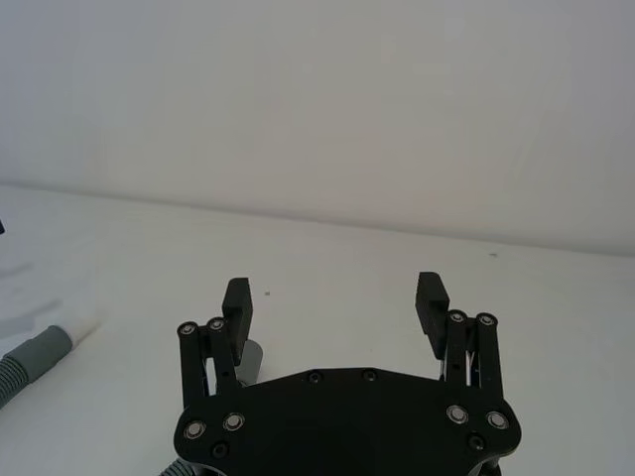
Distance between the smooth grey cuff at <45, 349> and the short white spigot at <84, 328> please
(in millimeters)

49 mm

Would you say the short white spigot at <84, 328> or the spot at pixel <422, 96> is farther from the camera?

the spot at pixel <422, 96>

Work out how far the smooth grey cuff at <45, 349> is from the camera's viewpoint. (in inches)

12.2 in

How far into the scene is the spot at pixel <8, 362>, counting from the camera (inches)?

11.3 in

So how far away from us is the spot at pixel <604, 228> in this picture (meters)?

0.498 m

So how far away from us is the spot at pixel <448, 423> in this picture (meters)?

0.103 m

